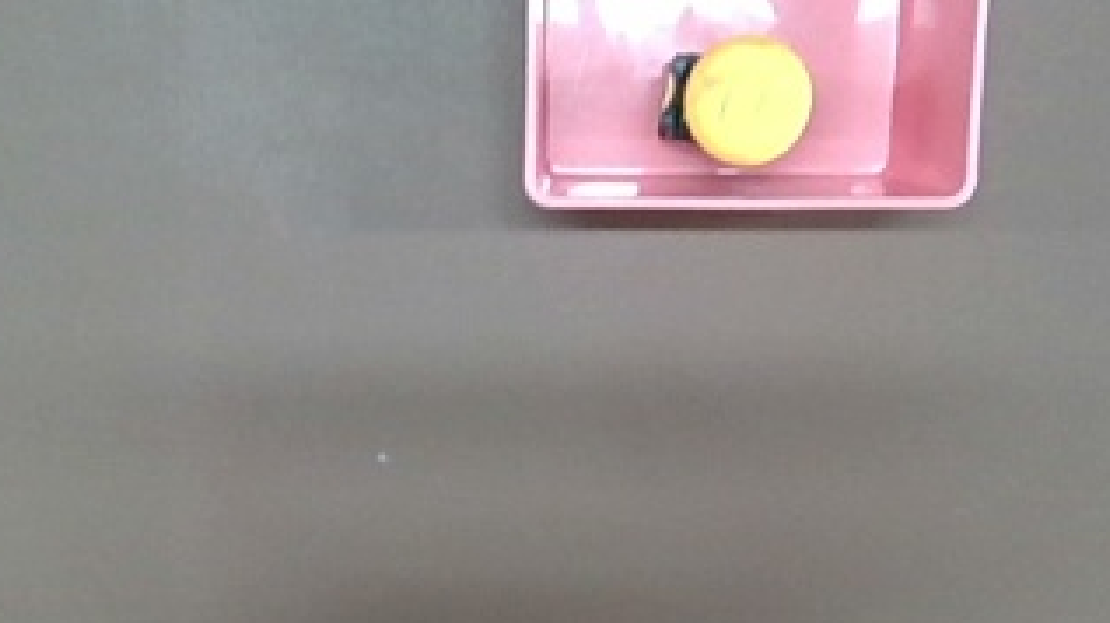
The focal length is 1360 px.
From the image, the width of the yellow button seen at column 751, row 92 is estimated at 1.5 inches.
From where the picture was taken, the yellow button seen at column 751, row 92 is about 16.3 inches away.
